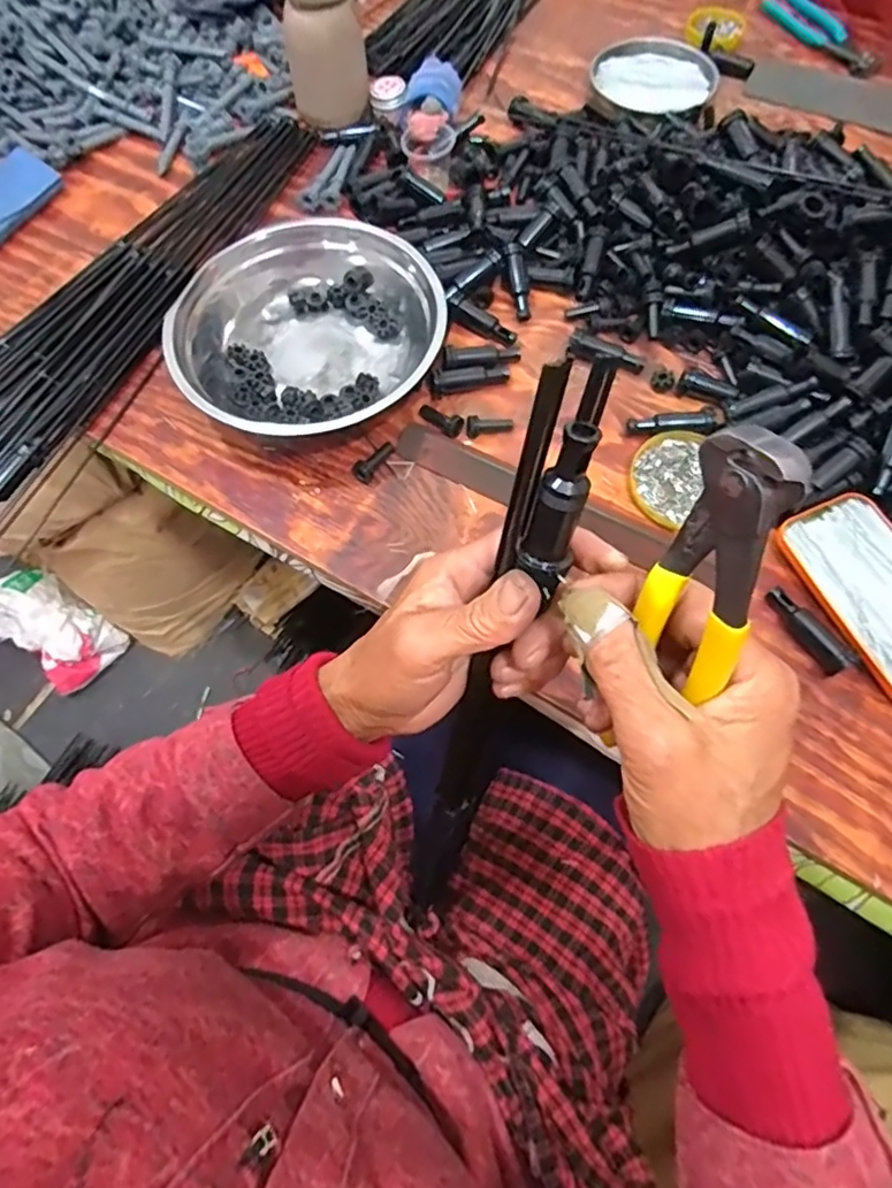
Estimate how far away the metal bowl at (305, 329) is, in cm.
54.0
